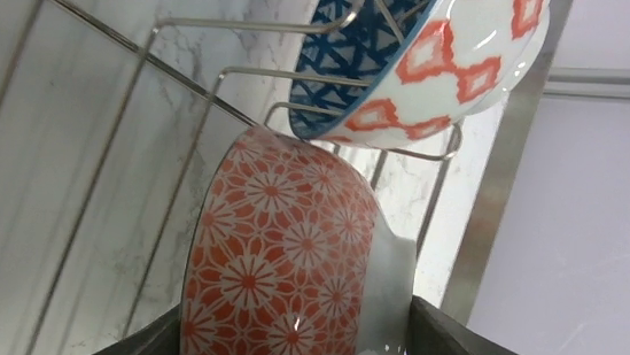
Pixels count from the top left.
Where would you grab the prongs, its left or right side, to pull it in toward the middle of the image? right
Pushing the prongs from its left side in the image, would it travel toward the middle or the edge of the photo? the middle
